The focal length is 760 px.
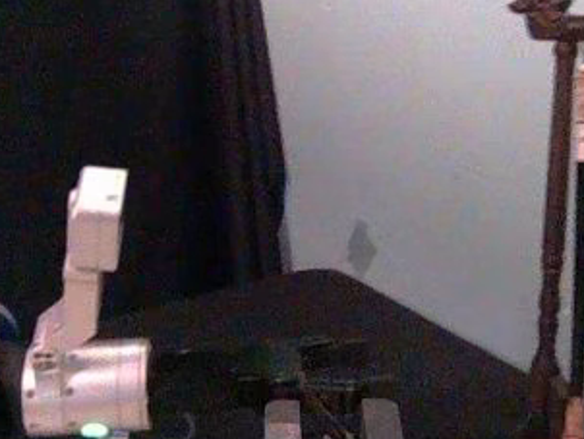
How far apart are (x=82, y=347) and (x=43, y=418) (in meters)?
0.047

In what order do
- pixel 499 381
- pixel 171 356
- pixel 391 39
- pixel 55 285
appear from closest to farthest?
1. pixel 171 356
2. pixel 499 381
3. pixel 391 39
4. pixel 55 285

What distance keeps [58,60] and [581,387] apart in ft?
2.576

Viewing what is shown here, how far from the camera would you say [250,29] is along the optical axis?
1.064m

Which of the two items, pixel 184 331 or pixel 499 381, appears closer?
pixel 499 381

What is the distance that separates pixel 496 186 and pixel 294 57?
39.8cm

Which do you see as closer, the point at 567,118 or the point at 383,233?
the point at 567,118

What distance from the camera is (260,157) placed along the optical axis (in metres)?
1.107

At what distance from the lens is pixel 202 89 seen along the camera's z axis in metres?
1.085

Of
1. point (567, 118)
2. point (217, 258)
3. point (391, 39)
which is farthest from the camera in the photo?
point (217, 258)

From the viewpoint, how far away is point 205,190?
1.121 meters

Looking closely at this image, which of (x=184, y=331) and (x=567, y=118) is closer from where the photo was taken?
(x=567, y=118)

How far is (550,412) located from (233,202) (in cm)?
71.3

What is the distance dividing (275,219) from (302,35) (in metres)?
0.291

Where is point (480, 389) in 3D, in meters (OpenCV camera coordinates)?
(0.173, 0.156, 0.707)

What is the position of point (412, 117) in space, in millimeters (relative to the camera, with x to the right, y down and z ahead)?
(129, -110, 810)

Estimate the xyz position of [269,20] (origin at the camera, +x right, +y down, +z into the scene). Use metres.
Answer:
(-0.031, -0.279, 1.054)

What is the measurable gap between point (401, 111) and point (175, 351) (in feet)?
1.416

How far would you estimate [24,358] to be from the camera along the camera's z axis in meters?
0.461

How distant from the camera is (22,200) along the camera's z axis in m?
0.998

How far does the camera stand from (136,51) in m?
1.028

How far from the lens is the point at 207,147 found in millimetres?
1107

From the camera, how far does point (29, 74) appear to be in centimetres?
97.1
